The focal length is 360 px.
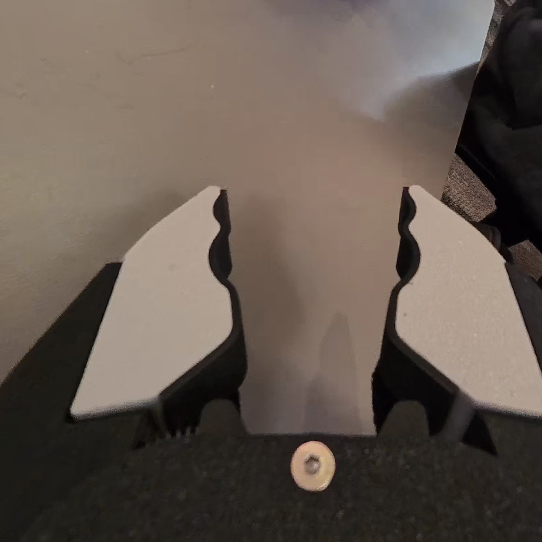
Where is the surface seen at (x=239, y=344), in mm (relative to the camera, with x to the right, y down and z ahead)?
(-6, 14, 78)

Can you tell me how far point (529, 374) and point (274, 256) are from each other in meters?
0.137

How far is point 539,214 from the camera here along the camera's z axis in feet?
1.109

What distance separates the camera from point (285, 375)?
0.580ft

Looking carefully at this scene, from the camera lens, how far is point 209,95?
0.649 ft

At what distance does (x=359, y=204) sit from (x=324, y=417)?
4.83 inches

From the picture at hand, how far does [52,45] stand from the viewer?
16.9cm

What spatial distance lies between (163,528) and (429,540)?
3.2 centimetres

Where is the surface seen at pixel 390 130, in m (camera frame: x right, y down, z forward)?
(0.095, -0.111, 0.260)

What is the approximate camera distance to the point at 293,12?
9.75 inches

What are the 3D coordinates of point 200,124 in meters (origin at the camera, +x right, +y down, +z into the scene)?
(-0.037, -0.080, 0.191)

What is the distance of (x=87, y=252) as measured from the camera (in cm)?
15.5

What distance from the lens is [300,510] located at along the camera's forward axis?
0.165 ft

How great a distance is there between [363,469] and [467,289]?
47mm

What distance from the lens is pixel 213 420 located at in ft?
0.208

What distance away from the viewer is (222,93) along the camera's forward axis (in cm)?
20.2
